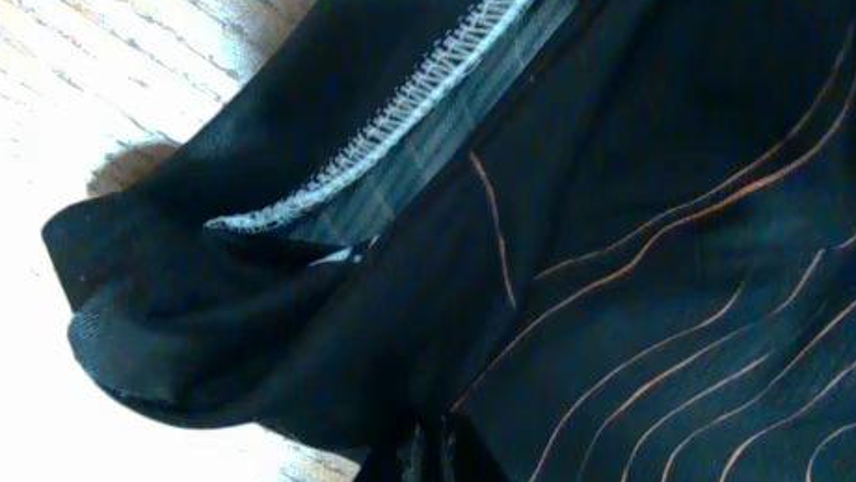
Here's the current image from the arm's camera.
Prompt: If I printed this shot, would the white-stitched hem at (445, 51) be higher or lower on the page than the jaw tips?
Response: The white-stitched hem at (445, 51) is higher in the shot.

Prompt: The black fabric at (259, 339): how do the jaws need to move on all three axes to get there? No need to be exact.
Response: It needs 1 inch to the left, 1 inch up and 0 inches forward.

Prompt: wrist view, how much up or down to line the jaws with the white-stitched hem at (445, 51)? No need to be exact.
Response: Moving 2 inches up aligns it.

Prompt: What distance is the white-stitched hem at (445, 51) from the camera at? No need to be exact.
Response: 3 inches or so.

